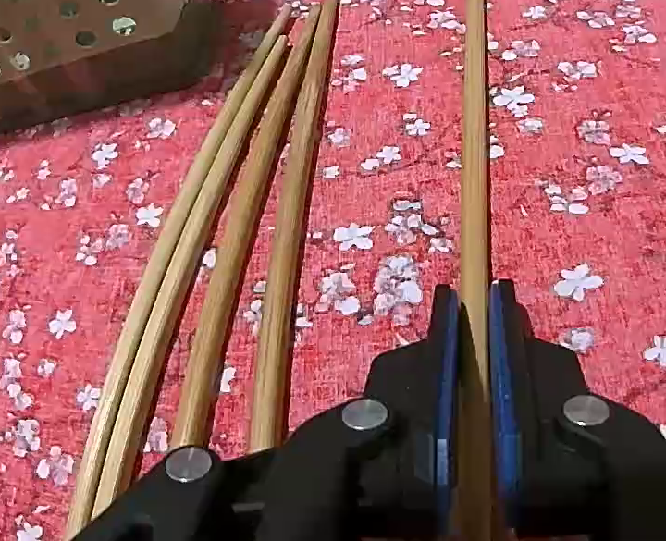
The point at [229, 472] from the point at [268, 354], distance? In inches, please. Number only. 2.4
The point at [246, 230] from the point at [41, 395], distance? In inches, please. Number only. 3.2
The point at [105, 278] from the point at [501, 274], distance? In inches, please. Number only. 4.6
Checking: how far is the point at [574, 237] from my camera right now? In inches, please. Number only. 5.3
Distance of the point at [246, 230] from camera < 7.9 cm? Nope.
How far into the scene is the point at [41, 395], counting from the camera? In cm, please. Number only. 15.3
